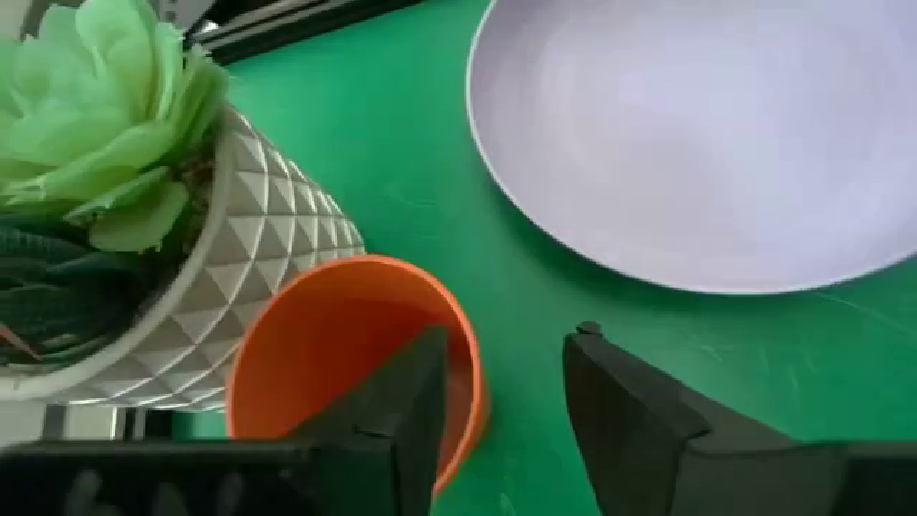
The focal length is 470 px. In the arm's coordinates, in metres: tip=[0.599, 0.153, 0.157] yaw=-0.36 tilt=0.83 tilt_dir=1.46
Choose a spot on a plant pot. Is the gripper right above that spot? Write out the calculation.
Plant pot: pixel (186, 273)
Spot straight below the gripper: (555, 414)
Error right in the image ≈ -0.097 m
Error up in the image ≈ 0.028 m
Image right, in the arm's axes = (cos(yaw), sin(yaw)) = (cos(-0.36), sin(-0.36)) = (0.936, -0.352)
Image up, in the arm's axes = (-sin(yaw), cos(yaw)) = (0.352, 0.936)
Move = error right × image right + error up × image up = -0.097 × (0.936, -0.352) + 0.028 × (0.352, 0.936) = (-0.081, 0.060) m
Goal = tip + move = (0.599, 0.153) + (-0.081, 0.060) = (0.518, 0.213) m
Length of the move = √((-0.081)² + 0.060²) = 0.101 m
Lined up (within 0.02 m)? 0.101 ≥ 0.02, so no
